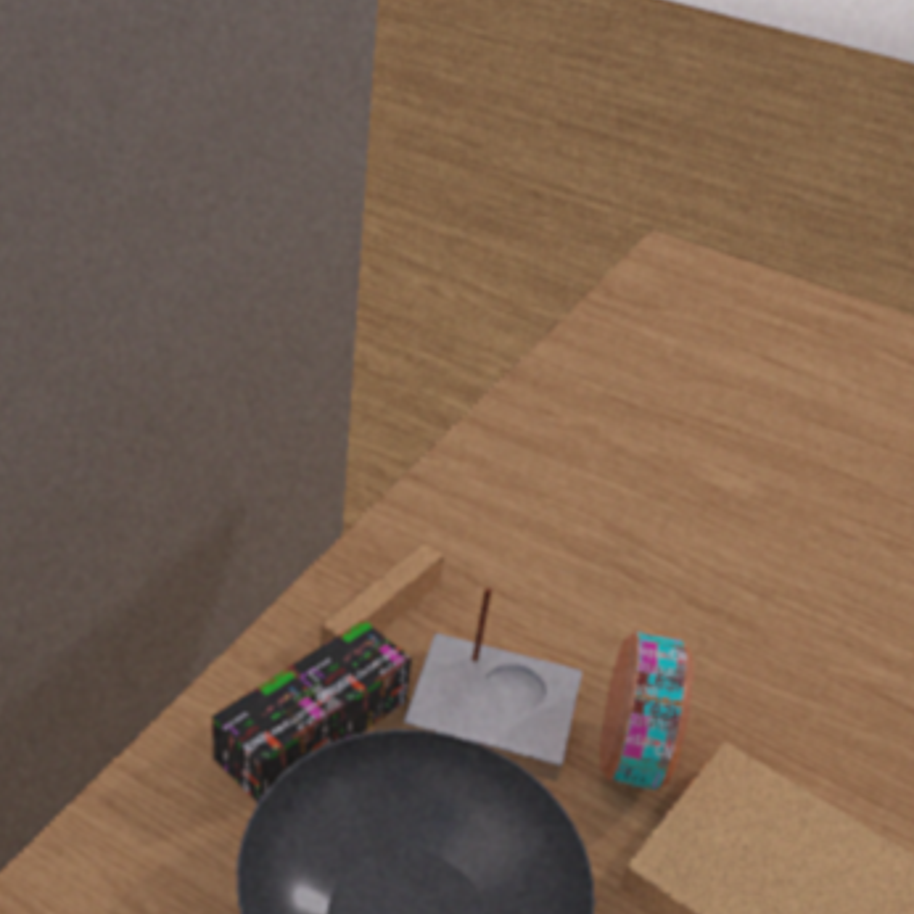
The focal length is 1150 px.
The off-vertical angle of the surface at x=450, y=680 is 90°.
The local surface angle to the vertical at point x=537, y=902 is 54°.
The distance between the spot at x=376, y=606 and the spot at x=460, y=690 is 7.7 cm.
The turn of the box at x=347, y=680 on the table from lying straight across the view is 47°.
